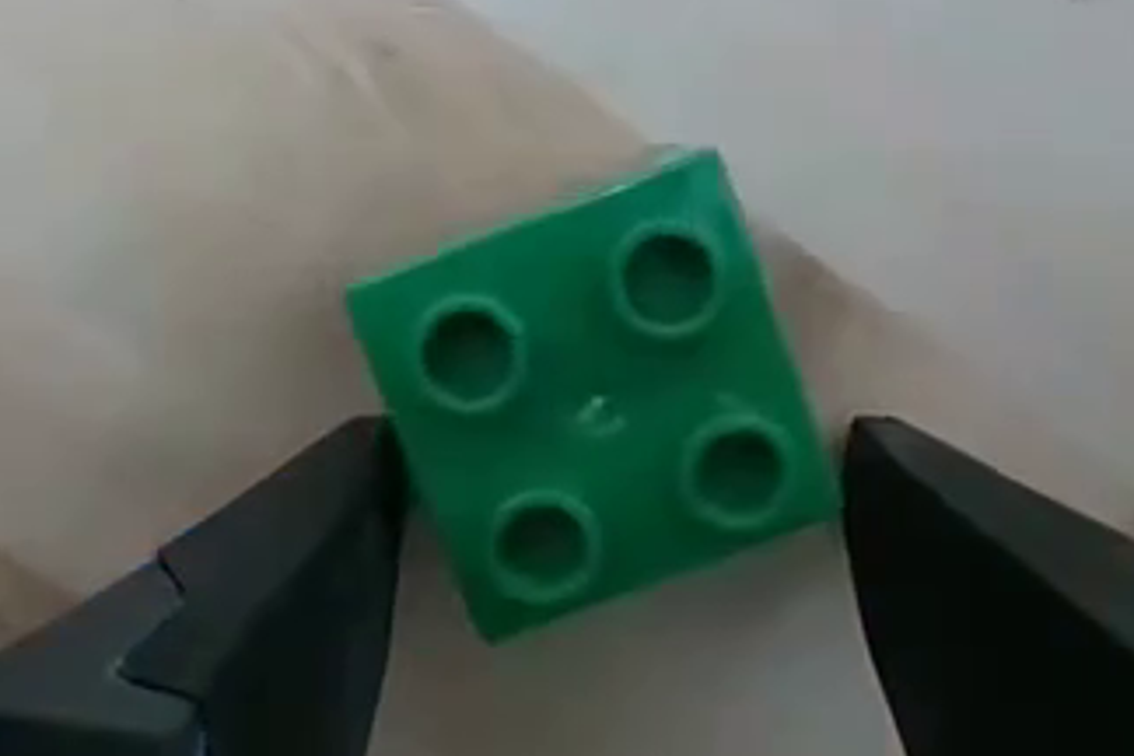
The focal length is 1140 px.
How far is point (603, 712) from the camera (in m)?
0.119
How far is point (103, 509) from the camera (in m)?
0.115
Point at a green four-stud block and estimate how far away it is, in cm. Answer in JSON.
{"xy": [596, 435], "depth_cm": 9.6}
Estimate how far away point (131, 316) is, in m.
0.112
